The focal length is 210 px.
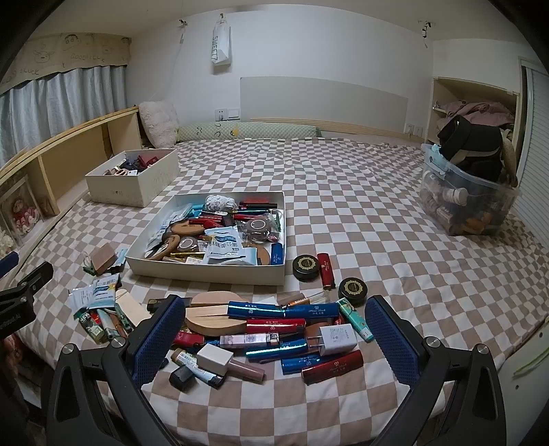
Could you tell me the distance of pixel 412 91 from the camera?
1023 mm

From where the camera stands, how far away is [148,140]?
3.428ft

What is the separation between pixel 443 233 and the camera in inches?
18.31

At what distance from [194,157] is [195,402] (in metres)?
1.001

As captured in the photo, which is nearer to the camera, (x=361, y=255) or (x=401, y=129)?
(x=361, y=255)

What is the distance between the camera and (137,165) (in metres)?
0.699

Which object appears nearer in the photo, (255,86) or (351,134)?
(255,86)

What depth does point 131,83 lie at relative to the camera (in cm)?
96.0

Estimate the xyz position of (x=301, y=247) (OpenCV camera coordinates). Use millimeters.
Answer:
(52, 23, 434)

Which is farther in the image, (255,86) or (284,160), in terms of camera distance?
(255,86)

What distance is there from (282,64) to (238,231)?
1209 millimetres

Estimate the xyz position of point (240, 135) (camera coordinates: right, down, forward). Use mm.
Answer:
(-220, -611, 1168)

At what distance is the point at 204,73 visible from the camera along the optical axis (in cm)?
101.4

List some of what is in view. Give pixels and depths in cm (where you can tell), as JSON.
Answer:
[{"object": "wooden heart", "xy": [209, 317], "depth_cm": 27.8}, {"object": "red lighter", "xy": [326, 269], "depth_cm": 36.9}, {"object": "pink tube", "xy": [245, 369], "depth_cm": 21.8}, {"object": "white charger plug", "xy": [335, 340], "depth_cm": 23.5}, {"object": "clear plastic bin", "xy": [470, 202]}, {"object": "shallow white tray", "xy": [206, 273], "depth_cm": 34.2}]

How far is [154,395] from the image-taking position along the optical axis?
0.178 metres

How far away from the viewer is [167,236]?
0.409m

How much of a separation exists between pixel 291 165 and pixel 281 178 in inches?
5.35
